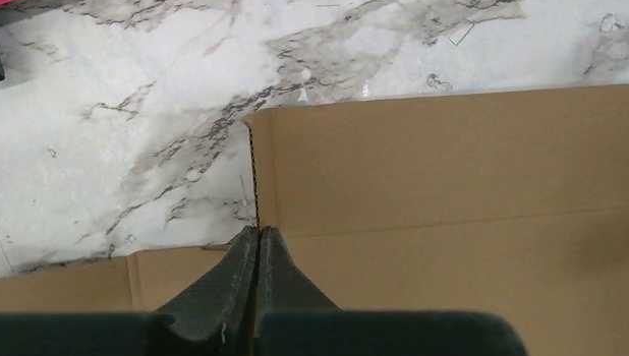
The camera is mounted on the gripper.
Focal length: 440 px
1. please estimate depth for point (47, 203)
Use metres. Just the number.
0.184
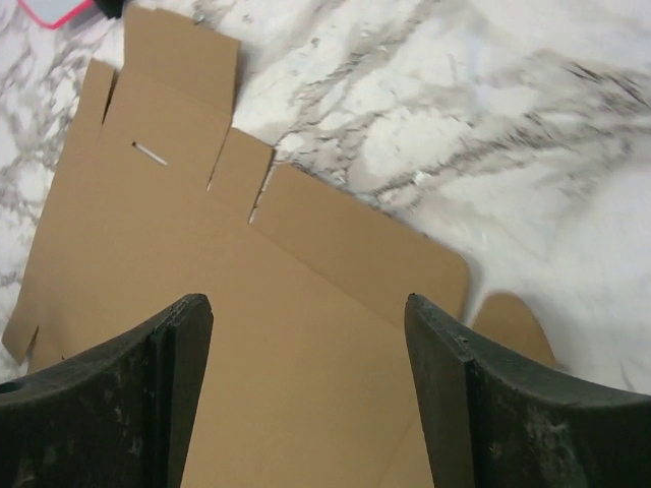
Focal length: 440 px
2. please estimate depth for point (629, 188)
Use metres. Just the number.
0.209
